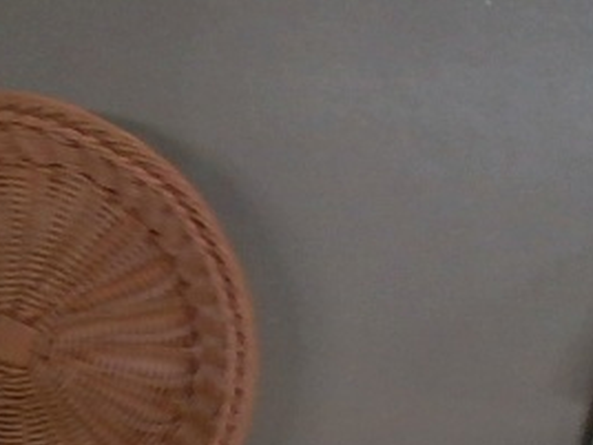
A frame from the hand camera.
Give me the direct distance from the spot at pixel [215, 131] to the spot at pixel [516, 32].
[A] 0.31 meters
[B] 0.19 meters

[B]

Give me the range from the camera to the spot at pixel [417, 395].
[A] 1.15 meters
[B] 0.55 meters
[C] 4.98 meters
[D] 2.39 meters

[B]

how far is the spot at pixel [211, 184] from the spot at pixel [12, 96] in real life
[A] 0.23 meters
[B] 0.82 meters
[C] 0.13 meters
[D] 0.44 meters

[C]

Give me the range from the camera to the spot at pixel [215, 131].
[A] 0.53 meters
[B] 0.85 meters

[A]

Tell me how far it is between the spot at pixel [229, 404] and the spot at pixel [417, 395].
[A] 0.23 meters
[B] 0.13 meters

[B]

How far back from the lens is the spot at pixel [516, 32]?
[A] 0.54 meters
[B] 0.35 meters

[A]

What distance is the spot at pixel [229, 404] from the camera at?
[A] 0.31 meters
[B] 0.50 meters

[B]

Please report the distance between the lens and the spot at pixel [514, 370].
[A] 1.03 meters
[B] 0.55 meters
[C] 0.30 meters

[B]

